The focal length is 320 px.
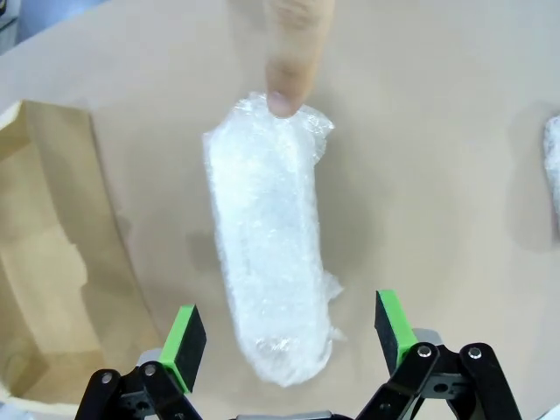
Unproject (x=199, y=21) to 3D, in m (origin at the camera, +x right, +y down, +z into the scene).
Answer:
(-0.069, -0.161, 0.224)

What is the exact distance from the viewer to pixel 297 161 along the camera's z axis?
0.543ft

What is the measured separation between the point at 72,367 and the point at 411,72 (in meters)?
0.43

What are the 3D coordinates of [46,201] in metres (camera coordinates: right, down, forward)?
(-0.227, -0.013, 0.246)

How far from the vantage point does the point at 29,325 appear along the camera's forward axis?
26.9 cm

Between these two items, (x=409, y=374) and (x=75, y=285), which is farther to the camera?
(x=75, y=285)

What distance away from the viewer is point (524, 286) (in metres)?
0.26

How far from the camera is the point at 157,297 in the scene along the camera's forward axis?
263 mm

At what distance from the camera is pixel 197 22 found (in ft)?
0.73

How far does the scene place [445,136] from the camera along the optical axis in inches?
9.42

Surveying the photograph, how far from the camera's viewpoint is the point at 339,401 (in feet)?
0.93

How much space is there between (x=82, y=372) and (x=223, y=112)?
0.28 metres

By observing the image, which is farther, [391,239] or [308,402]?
[308,402]

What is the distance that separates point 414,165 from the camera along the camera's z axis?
24.3 centimetres

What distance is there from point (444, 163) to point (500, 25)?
16.2 centimetres

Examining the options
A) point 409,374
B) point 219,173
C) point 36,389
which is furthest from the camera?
point 36,389

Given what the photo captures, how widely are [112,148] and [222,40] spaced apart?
0.423 feet

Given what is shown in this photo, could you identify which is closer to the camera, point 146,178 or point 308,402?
point 146,178

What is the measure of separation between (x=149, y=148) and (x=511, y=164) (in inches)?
12.75

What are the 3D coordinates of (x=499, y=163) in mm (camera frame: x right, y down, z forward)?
(198, -48, 242)

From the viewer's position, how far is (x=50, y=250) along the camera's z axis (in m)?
0.26

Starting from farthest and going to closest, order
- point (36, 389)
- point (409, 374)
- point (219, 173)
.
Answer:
1. point (36, 389)
2. point (219, 173)
3. point (409, 374)

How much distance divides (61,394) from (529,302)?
482mm
